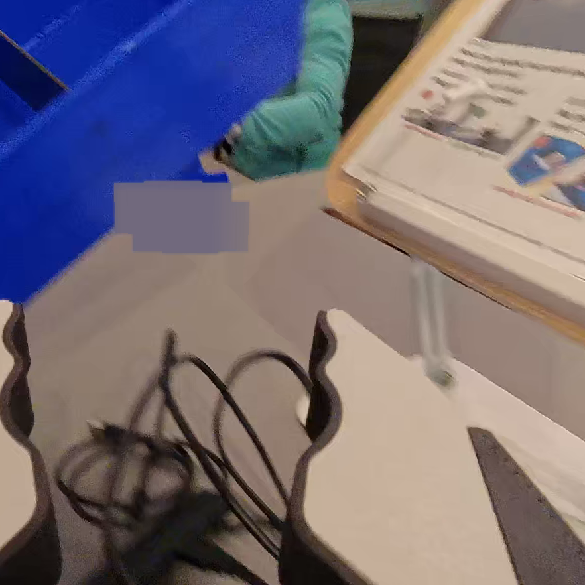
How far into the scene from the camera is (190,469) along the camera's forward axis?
36.4 centimetres

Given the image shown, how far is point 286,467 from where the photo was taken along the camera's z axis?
384 mm

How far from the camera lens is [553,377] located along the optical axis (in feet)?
1.670

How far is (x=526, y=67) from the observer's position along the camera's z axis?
363 millimetres

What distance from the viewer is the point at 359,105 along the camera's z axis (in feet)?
5.320

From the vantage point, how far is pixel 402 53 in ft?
5.022

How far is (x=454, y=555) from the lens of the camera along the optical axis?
7.3 cm

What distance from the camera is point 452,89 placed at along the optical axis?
386mm

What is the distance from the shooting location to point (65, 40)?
381mm
